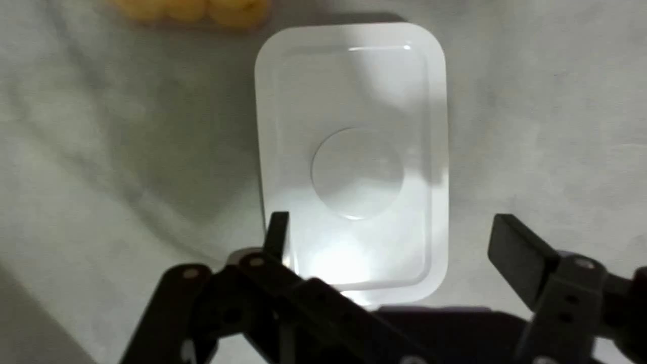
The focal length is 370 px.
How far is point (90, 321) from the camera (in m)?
0.25
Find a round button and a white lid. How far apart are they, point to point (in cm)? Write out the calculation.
Round button: pixel (358, 171), depth ≈ 24.3 cm
White lid: pixel (351, 85), depth ≈ 23.5 cm
Gap in the image plane ≈ 5.5 cm
Depth gap = 24.3 - 23.5 = 0.8 cm
Straight-line distance = √(gap in the image plane² + depth gap²) = √(5.5² + 0.8²) = 5.6 cm
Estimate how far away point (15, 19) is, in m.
0.22
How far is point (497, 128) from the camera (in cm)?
24.5
